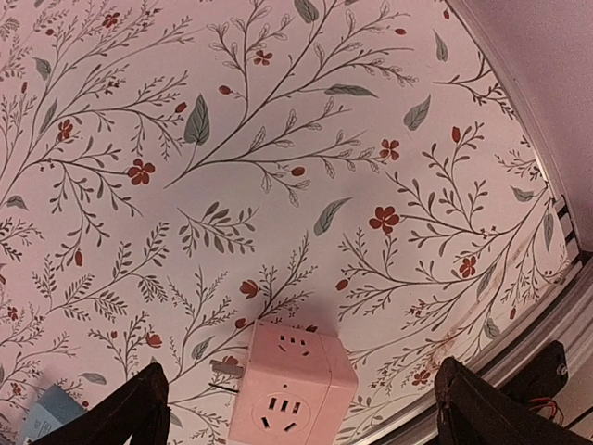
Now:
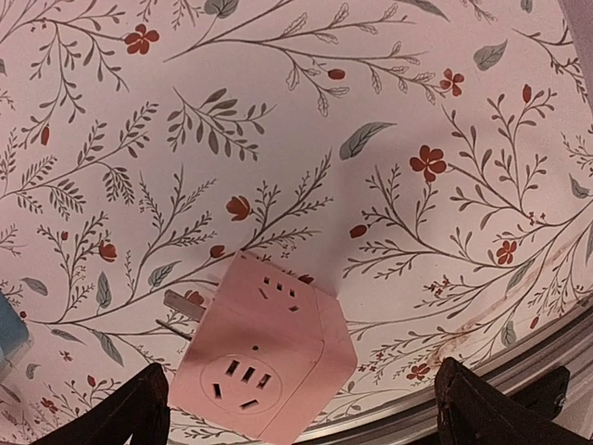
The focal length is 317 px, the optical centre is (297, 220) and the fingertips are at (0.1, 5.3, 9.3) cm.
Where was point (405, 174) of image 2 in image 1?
[368, 233]
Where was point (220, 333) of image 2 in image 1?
[258, 382]
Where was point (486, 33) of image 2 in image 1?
[411, 96]
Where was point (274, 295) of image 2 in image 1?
[290, 347]
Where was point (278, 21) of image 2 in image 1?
[244, 139]
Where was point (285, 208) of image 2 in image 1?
[284, 281]
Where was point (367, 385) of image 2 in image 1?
[381, 397]
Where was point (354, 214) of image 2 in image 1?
[336, 273]
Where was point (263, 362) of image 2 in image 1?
[292, 394]
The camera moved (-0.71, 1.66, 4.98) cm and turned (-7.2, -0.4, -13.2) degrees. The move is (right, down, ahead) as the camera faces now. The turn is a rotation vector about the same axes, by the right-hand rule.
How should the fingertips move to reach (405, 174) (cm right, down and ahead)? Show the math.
Same point in image 1: (368, 233)
Lens distortion: small
Corrected for the turn = (368, 233) rotated by (7.2, 0.4, 13.2) degrees = (370, 210)
Disparity in y = 210 - 174 = 36 px
Pixels from centre = 210 - 220 = -10 px
Depth = (focal length * move down - pixels from centre * move ahead) / disparity = (317 * 1.66 - (-10) * 4.98) / 36 = (526.22 - (-49.8)) / 36 = 576.02 / 36 = 16.0 cm
Right of the camera ~ 5.7 cm
Down from the camera ~ -2.4 cm
From the fingertips = (right, down, depth) - fingertips = (5.7, -2.4, 16.0) - (0.1, 5.3, 9.3) = (5.6, -7.7, 6.7) cm
Between the fingers? no
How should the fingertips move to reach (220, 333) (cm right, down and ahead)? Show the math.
Same point in image 1: (258, 382)
Lens distortion: too large to triangulate
Estimated depth ~ 10.1 cm
Right of the camera ~ -2.6 cm
Down from the camera ~ 3.8 cm
From the fingertips = (right, down, depth) - fingertips = (-2.6, 3.8, 10.1) - (0.1, 5.3, 9.3) = (-2.7, -1.5, 0.8) cm
Between the fingers? maybe
